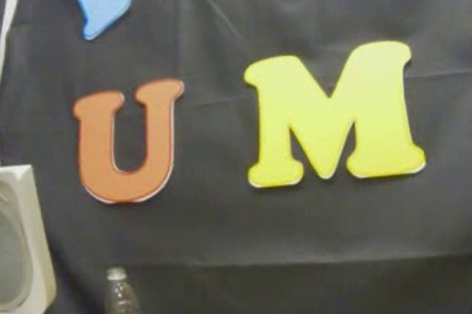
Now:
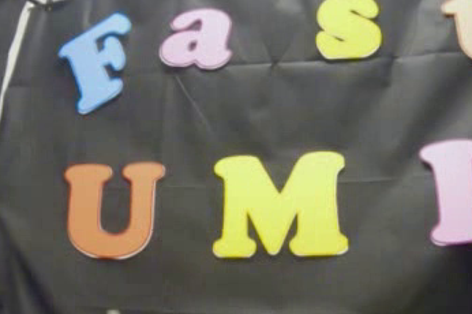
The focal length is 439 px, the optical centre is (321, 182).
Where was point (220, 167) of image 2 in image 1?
[251, 73]
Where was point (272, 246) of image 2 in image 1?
[324, 167]
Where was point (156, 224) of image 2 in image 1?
[177, 153]
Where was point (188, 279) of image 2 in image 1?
[222, 219]
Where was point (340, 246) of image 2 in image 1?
[414, 161]
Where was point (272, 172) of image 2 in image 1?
[317, 73]
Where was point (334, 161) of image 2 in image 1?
[397, 52]
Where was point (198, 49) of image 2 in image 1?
out of view
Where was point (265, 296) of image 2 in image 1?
[319, 237]
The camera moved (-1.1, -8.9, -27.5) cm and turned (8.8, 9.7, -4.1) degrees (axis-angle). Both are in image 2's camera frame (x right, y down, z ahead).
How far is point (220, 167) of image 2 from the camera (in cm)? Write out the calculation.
Same point in image 1: (251, 73)
Lens distortion: too large to triangulate
Depth by eye ~ 117.2 cm
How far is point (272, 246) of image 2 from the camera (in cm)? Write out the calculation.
Same point in image 1: (324, 167)
Lens distortion: too large to triangulate
Depth by eye ~ 111.5 cm
